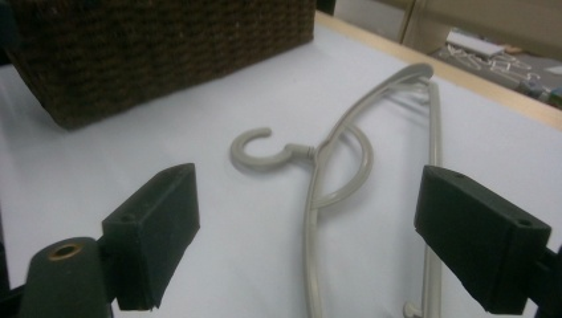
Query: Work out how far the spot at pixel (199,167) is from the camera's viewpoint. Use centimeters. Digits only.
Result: 27.2
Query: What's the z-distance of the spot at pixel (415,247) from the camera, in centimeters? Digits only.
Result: 21.9
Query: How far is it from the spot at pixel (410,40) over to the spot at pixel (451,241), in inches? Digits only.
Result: 75.3
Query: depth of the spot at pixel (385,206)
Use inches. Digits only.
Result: 9.7
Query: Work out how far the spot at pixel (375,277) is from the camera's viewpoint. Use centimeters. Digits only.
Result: 20.1
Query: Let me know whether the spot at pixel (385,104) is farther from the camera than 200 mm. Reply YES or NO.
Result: YES.
